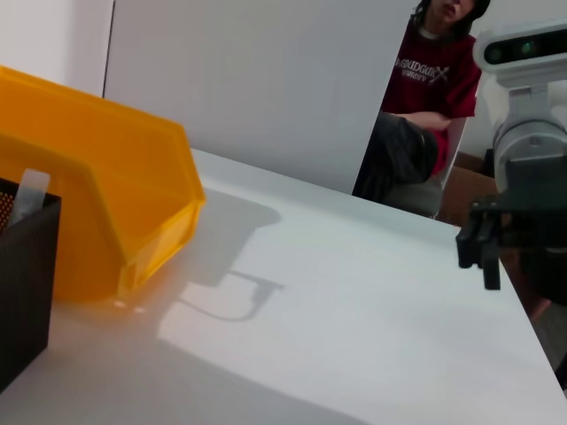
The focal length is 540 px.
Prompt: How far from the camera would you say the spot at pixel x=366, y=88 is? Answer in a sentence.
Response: The camera sees the spot at pixel x=366, y=88 at a depth of 77.8 centimetres.

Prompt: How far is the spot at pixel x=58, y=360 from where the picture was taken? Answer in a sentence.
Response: The spot at pixel x=58, y=360 is at a depth of 35.3 centimetres.

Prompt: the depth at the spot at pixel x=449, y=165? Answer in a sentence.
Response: Measured from the camera, the spot at pixel x=449, y=165 is 229.0 centimetres away.

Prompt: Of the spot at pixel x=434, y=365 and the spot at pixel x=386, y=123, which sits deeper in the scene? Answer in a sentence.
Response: Seen from the camera, of the spot at pixel x=434, y=365 and the spot at pixel x=386, y=123 the further one is the spot at pixel x=386, y=123.

